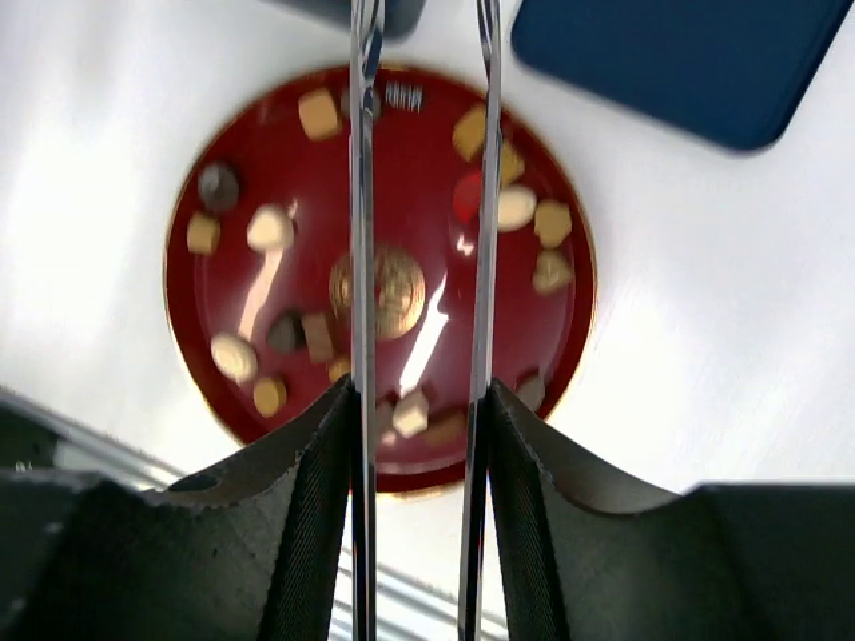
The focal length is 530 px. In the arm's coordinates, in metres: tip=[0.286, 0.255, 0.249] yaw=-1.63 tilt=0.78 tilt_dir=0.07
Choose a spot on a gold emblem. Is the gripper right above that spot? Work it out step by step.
Gold emblem: at (378, 289)
Where the gripper would land: (465, 312)
Offset right in the image ≈ -0.062 m
Offset up in the image ≈ 0.015 m
Image right, in the arm's axes = (cos(yaw), sin(yaw)) = (cos(-1.63), sin(-1.63)) = (-0.059, -0.998)
Image up, in the arm's axes = (-sin(yaw), cos(yaw)) = (0.998, -0.059)
Move = offset right × image right + offset up × image up = -0.062 × (-0.059, -0.998) + 0.015 × (0.998, -0.059) = (0.019, 0.061) m
Target = tip + move = (0.286, 0.255) + (0.019, 0.061) = (0.305, 0.316) m
Distance to move = √(0.019² + 0.061²) = 0.064 m
Lined up (within 0.02 m)? 0.064 ≥ 0.02, so no
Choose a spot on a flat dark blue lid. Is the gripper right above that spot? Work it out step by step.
Flat dark blue lid: at (669, 54)
Where the gripper would land: (465, 312)
Offset right in the image ≈ 0.130 m
Offset up in the image ≈ 0.170 m
Image right, in the arm's axes = (cos(yaw), sin(yaw)) = (cos(-1.63), sin(-1.63)) = (-0.059, -0.998)
Image up, in the arm's axes = (-sin(yaw), cos(yaw)) = (0.998, -0.059)
Move = offset right × image right + offset up × image up = 0.130 × (-0.059, -0.998) + 0.170 × (0.998, -0.059) = (0.162, -0.140) m
Target = tip + move = (0.286, 0.255) + (0.162, -0.140) = (0.448, 0.115) m
Distance to move = √(0.162² + (-0.140)²) = 0.214 m
Lined up (within 0.02 m)? 0.214 ≥ 0.02, so no
